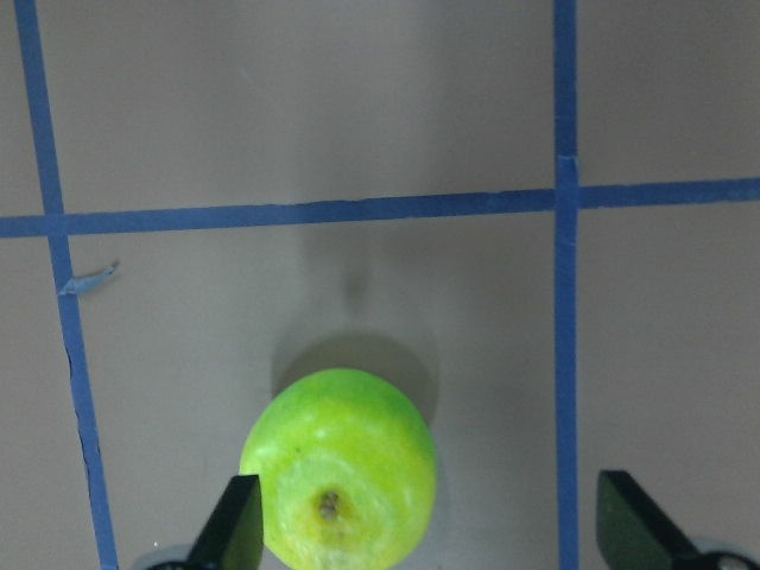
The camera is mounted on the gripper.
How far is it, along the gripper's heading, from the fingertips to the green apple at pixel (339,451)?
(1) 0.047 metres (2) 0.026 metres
(1)

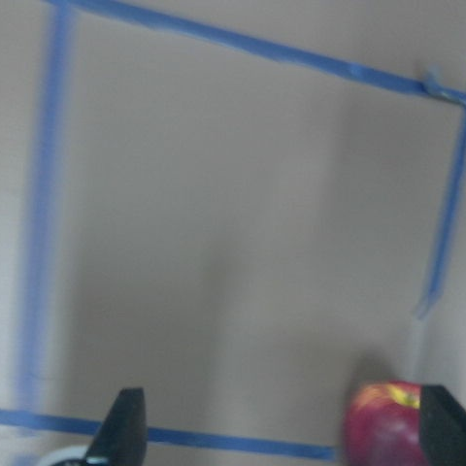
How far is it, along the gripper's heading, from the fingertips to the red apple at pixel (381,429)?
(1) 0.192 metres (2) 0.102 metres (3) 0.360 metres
(2)

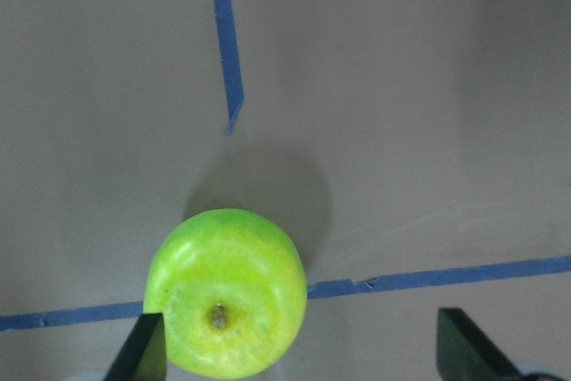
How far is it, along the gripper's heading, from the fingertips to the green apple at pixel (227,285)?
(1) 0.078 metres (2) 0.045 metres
(2)

